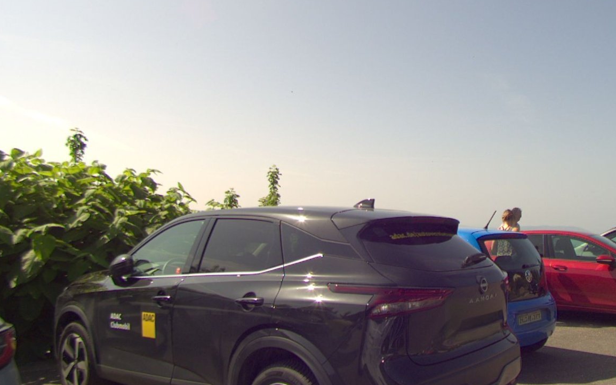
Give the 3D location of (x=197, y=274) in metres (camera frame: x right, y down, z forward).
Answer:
(-0.78, 0.57, 3.84)

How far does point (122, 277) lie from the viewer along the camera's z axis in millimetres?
4351

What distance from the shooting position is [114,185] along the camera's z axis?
7.73m

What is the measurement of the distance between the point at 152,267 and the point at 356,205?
6.03 feet

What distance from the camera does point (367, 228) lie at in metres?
3.02

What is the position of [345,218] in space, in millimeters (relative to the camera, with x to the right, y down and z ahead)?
(231, 151, 3172)

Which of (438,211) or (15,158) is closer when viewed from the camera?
(438,211)

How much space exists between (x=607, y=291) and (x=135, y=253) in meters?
6.73

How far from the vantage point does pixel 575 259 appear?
7950mm

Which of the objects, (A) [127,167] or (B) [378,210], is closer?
(B) [378,210]

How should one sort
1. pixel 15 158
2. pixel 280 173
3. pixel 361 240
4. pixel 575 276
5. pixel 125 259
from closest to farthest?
pixel 361 240 < pixel 125 259 < pixel 15 158 < pixel 575 276 < pixel 280 173

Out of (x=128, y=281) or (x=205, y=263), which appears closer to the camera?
(x=205, y=263)

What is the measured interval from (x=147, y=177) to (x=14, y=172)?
2007 millimetres

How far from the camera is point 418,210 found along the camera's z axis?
335 centimetres

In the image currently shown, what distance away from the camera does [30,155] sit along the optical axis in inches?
294

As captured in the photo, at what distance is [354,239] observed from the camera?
9.81 feet

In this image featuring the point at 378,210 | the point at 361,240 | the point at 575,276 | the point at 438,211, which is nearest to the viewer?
the point at 361,240

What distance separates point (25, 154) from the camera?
747cm

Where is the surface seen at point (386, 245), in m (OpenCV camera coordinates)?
(0.45, 0.29, 2.97)

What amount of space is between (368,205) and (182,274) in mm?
1409

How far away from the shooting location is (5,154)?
708 cm

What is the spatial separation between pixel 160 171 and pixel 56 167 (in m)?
1.47

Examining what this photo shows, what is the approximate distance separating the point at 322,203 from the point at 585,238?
19.6 feet
